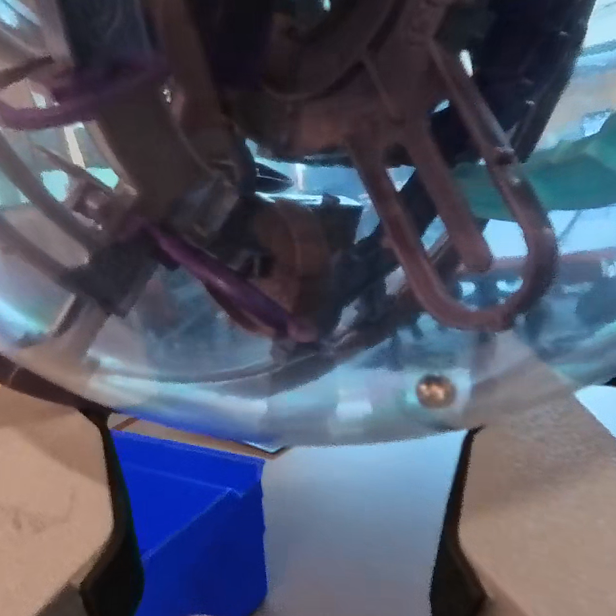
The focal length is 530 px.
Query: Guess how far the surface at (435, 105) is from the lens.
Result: around 6.7 centimeters
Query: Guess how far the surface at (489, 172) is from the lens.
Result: around 6.8 centimeters
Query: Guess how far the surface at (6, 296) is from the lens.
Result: around 7.0 centimeters
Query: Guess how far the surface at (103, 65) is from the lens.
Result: around 6.0 centimeters
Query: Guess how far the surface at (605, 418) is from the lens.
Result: around 53.3 centimeters
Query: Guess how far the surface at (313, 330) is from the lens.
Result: around 7.8 centimeters
